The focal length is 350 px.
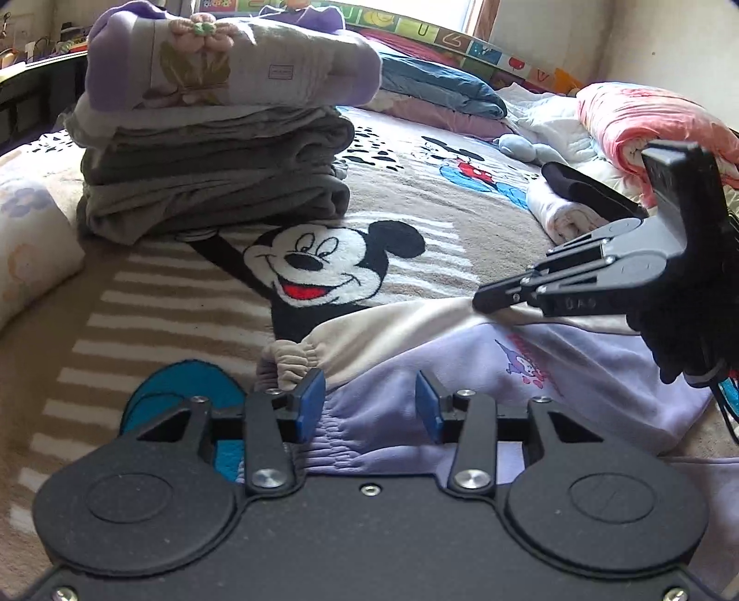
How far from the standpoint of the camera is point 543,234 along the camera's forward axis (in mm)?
428

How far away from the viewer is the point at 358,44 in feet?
0.662

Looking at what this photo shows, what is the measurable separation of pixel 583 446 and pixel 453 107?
1164 millimetres

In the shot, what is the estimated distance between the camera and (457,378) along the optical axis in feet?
0.573

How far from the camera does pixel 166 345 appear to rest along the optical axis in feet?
0.553

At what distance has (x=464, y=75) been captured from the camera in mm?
1013

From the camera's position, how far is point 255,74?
173mm

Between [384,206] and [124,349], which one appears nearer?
[124,349]

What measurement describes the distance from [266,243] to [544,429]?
24.4 cm

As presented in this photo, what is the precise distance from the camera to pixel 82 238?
0.691ft

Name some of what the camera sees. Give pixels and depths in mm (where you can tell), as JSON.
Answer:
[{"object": "white pillow", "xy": [28, 250]}, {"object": "Mickey Mouse blanket", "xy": [444, 217], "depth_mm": 378}, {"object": "gathered cuff", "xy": [287, 361], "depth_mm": 155}]

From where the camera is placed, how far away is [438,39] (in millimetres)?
1173

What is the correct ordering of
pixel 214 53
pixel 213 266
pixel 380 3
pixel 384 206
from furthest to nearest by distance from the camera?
pixel 380 3
pixel 384 206
pixel 213 266
pixel 214 53

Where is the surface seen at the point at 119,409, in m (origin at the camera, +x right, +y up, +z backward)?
(-0.124, -0.055, -0.130)

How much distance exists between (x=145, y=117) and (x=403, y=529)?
24.6 cm

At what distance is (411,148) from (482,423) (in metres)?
0.631

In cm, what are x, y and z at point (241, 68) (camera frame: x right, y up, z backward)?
(-7.9, 14.0, -16.4)

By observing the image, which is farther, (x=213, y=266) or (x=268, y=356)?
(x=213, y=266)
